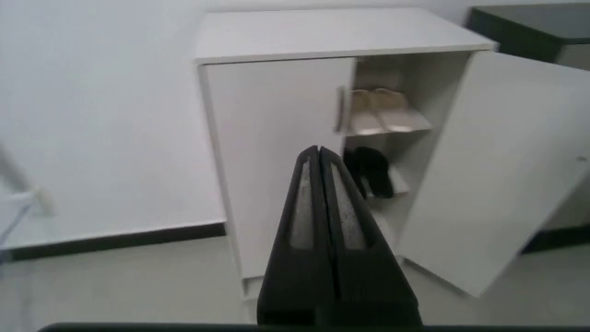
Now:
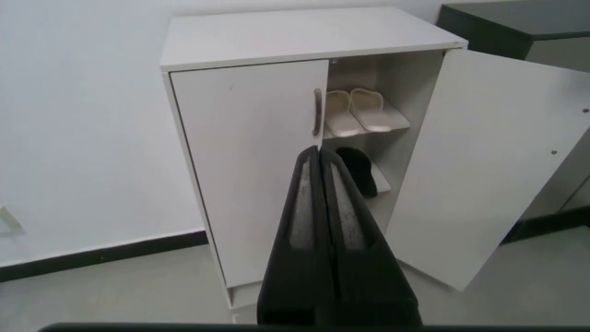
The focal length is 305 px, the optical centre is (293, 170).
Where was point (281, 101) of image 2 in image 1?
[306, 97]
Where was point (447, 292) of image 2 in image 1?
[462, 298]
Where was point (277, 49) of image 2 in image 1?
[304, 46]
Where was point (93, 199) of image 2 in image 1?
[119, 186]
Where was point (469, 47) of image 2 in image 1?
[500, 49]
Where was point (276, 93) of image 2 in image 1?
[301, 89]
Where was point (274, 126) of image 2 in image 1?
[297, 121]
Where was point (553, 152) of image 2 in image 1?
[579, 159]
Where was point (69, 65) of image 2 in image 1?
[105, 57]
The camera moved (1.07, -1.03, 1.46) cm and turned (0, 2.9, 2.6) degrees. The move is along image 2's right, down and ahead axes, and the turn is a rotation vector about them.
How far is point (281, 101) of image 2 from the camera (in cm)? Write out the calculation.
Match in image 1: (306, 97)
Lens distortion: small
Without the rotation = (306, 97) rotated by (0, -2.9, -2.6) degrees = (287, 97)
Disparity in x = 287 - 281 = 6 px, too small to triangulate
Depth ≈ 51.6 cm
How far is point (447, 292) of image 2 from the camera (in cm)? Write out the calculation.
Match in image 1: (462, 298)
Lens distortion: small
Without the rotation = (462, 298) rotated by (0, -2.9, -2.6) degrees = (448, 287)
Disparity in y = 287 - 292 = -5 px, too small to triangulate
Depth ≈ 104.8 cm
